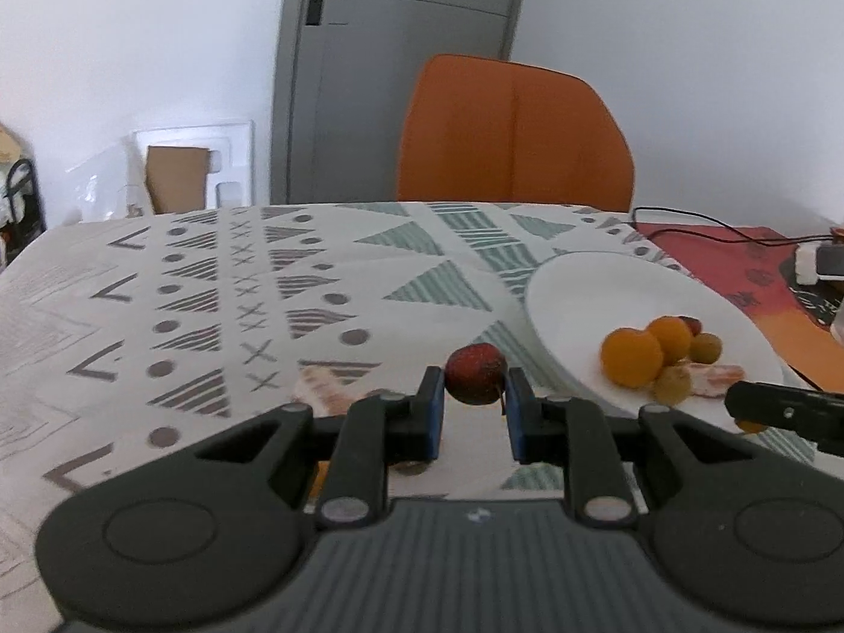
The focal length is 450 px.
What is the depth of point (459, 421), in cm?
24.1
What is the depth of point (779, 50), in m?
0.702
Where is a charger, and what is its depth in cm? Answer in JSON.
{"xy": [826, 262], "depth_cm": 51.9}
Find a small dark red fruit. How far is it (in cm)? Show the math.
Location: (475, 373)
Opposite edges: (475, 343), (475, 405)
Size in pixels = 405 - 343 = 62 px
Actual size ~ 2.1 cm
Distance = focal length * actual size / size in pixels = 450 * 2.1 / 62 = 15.2 cm
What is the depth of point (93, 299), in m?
0.244
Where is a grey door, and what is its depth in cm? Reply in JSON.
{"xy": [410, 21], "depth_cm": 141.8}
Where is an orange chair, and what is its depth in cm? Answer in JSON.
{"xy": [512, 135], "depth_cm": 79.2}
